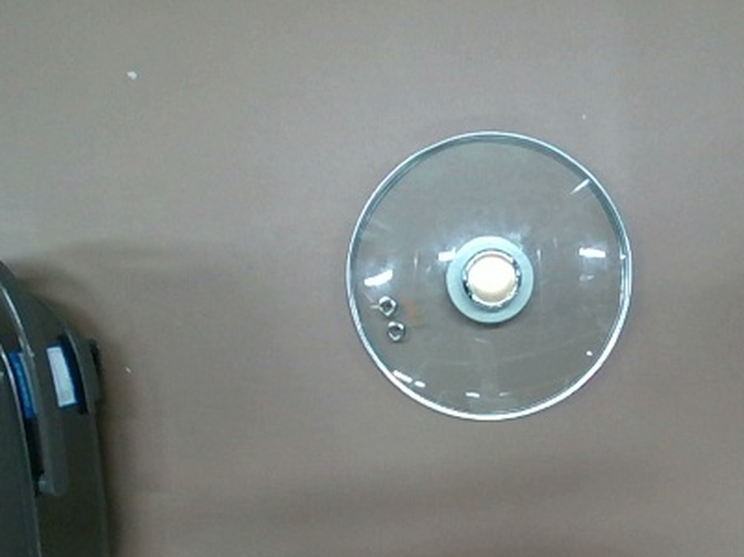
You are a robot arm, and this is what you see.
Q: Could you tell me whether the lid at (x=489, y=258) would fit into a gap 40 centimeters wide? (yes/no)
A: Yes
